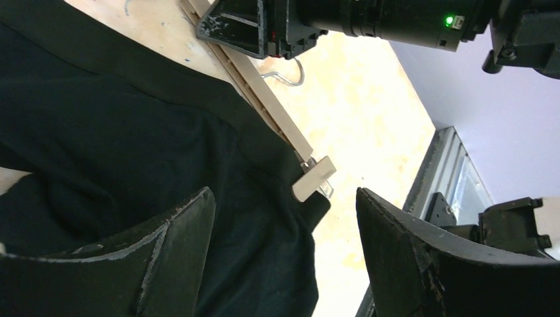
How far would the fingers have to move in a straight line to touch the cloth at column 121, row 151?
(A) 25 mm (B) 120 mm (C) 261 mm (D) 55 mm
B
